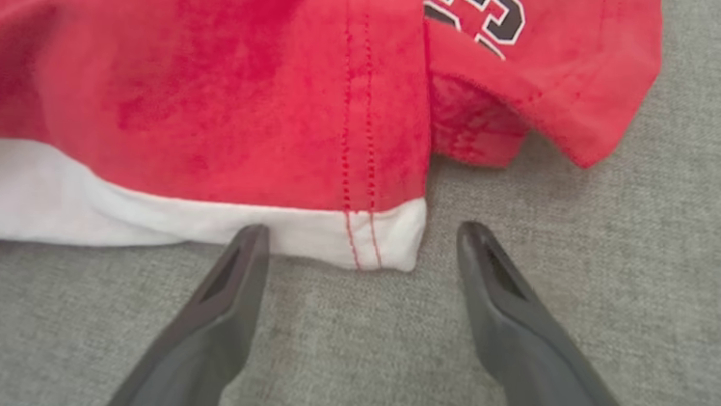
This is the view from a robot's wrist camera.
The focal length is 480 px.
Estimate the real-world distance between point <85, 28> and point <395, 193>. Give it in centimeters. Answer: 7.9 cm.
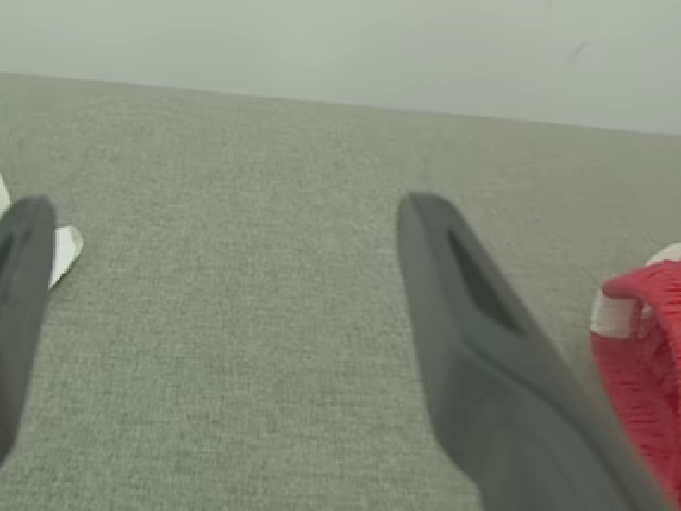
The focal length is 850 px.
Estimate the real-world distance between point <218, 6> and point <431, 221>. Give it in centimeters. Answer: 55.9 cm.
